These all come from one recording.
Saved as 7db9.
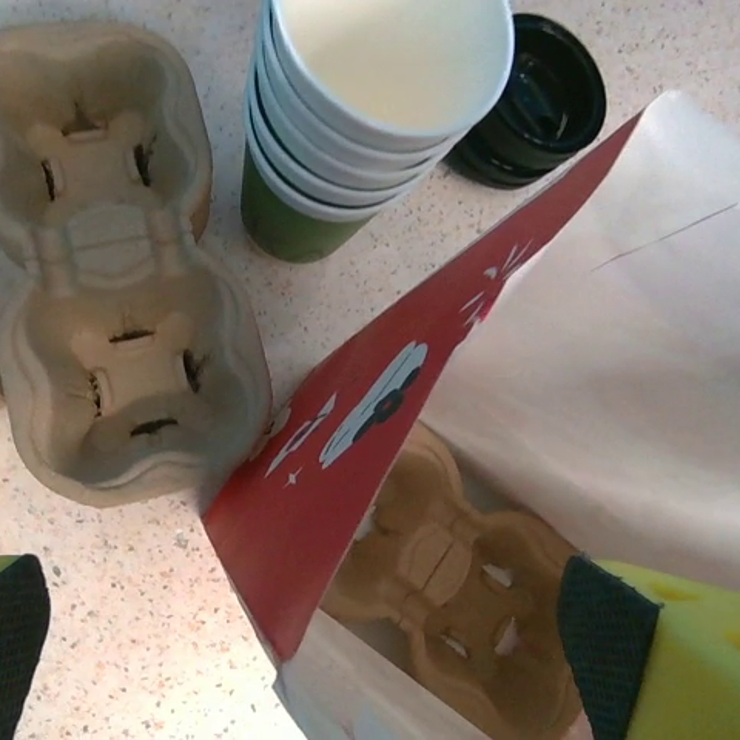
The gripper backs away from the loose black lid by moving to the left.
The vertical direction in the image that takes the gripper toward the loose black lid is up.
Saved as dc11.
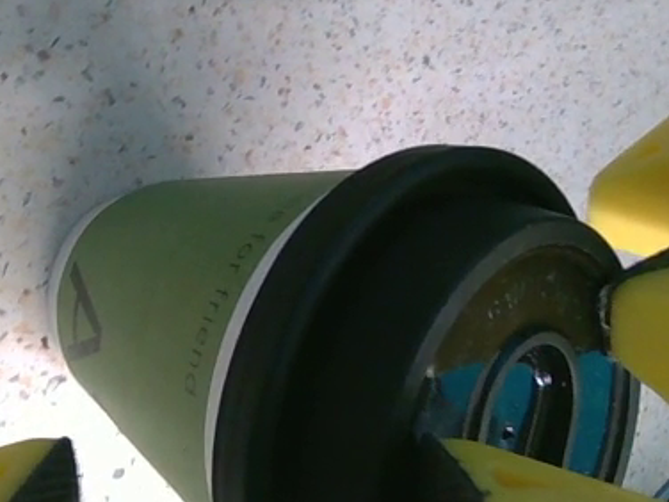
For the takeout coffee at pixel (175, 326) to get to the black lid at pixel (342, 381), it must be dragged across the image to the right.
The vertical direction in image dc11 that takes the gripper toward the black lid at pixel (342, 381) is up.
